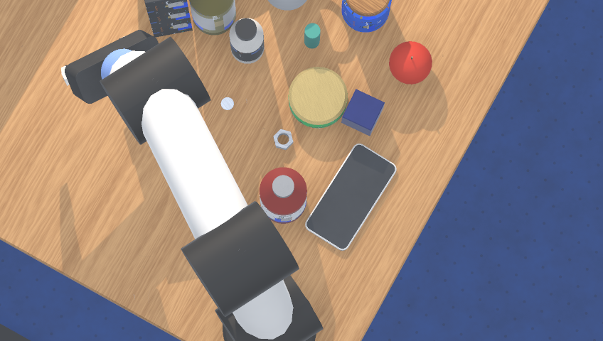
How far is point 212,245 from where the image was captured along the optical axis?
2589 mm

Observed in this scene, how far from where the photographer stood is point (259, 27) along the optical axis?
3.00 meters

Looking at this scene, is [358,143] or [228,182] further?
[358,143]

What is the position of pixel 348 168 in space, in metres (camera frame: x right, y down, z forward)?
(0.068, -0.003, 3.050)

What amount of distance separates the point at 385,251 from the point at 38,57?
0.58 meters

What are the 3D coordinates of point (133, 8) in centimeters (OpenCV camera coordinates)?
(-24.5, -23.7, 309.5)

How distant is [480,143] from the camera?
3754 millimetres

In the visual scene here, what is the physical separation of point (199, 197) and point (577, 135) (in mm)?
1275

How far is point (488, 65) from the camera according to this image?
3085mm

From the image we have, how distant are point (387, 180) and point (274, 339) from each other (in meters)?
0.35

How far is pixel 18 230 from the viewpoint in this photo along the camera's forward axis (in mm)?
3041

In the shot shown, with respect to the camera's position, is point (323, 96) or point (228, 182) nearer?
point (228, 182)

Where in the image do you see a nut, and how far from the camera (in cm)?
[286,133], 305.3 cm

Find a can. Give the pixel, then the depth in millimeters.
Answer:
(318, 97), 3039 millimeters

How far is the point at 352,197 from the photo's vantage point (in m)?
3.04

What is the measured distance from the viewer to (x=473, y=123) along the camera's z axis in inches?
120.89

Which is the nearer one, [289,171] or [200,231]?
[200,231]

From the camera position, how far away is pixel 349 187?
119.92 inches

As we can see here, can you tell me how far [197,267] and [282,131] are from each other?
51.5cm
